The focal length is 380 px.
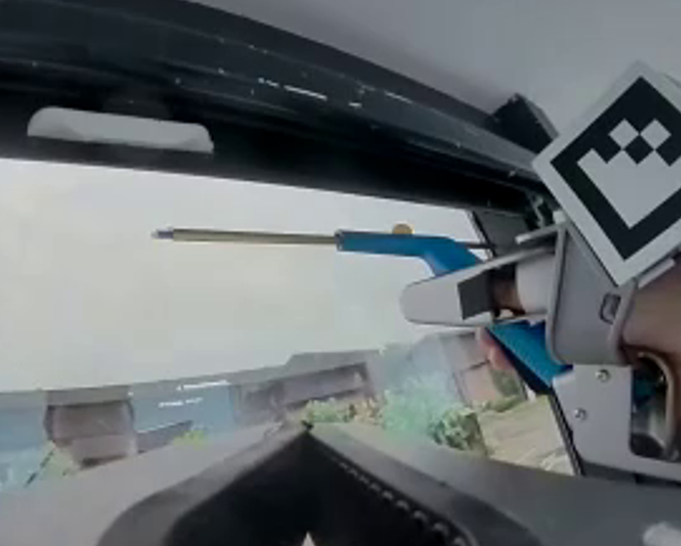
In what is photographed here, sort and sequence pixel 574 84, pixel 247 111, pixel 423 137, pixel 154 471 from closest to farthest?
pixel 154 471, pixel 247 111, pixel 423 137, pixel 574 84

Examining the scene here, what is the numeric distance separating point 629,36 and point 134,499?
610 millimetres

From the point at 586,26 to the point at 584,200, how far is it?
374mm

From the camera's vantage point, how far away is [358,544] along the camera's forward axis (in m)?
0.08

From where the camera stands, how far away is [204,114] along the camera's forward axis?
153 millimetres

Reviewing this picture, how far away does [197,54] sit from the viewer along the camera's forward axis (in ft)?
0.48

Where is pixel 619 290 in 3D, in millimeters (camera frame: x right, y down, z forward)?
(101, 8, 124)

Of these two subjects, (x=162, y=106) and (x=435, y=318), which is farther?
(x=435, y=318)

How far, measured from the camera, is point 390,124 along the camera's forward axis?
0.696 feet

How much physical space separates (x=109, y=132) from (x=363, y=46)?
0.845 feet

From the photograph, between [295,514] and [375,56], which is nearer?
[295,514]

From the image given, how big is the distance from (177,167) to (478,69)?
1.181ft

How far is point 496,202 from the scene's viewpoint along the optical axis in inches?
12.77

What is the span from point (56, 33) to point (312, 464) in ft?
0.59

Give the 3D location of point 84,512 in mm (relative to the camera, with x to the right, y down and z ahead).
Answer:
(-47, 47, 57)

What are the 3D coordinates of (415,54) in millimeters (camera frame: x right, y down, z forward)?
(77, -210, 332)

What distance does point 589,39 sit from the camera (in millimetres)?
362

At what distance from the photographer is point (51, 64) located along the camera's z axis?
0.11 m

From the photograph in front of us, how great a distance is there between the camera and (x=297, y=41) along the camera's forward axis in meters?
0.27

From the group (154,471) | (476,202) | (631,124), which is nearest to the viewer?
(154,471)

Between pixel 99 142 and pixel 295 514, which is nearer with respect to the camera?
pixel 295 514

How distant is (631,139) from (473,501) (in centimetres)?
13.7

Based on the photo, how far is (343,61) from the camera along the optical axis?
0.989 feet
